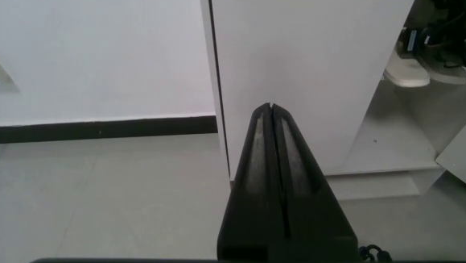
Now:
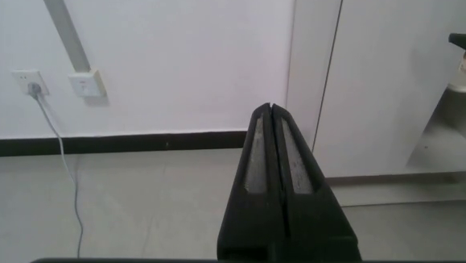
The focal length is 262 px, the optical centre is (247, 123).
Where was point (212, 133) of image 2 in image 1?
[145, 121]
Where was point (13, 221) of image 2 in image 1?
out of view
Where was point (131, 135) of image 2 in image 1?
[53, 123]
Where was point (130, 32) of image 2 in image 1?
[12, 5]
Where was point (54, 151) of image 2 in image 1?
out of view
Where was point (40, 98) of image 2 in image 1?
out of view
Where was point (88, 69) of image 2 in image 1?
out of view
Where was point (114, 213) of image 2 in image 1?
[29, 212]
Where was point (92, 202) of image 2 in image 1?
[8, 199]
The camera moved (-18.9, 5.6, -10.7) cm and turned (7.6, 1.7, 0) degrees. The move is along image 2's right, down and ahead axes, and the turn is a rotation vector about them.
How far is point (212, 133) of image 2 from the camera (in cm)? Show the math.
In image 1: (145, 121)
Lens distortion: small
With the camera's turn undone = (145, 121) rotated by (-7.6, -1.7, 0) degrees = (135, 156)
Parallax in x = 135 − 212 = -77 px
Pixels from centre = 135 − 247 = -112 px
Depth = (focal length × move right − pixels from centre × move ahead) / parallax = (262 × (-18.9) − (-112) × (-10.7)) / (-77) = (-4951.8 − 1198.4) / (-77) = -6150.2 / (-77) = 79.9 cm
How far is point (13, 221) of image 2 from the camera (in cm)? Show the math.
In image 1: out of view, so can't triangulate
Depth ≈ 65.5 cm
